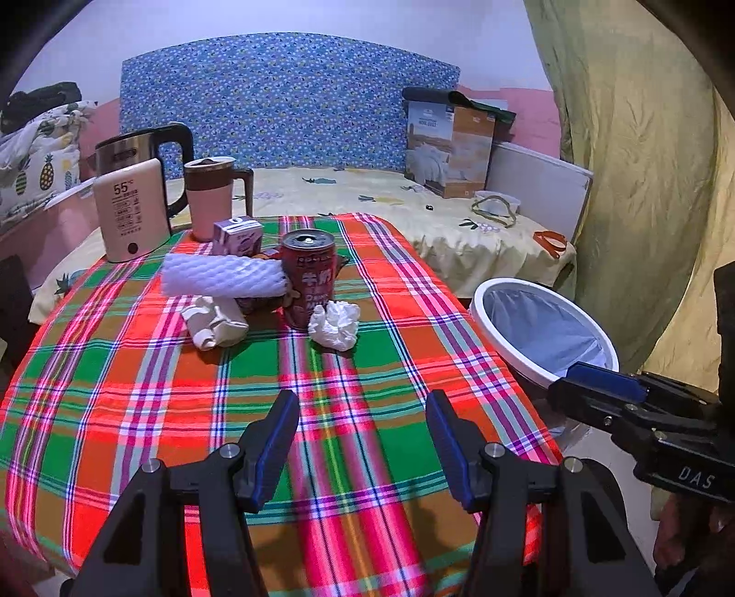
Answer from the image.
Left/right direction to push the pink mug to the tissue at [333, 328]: right.
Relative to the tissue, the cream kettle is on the left in the image.
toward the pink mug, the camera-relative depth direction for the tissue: farther
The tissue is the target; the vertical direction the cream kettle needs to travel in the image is down.
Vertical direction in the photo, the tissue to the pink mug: up.
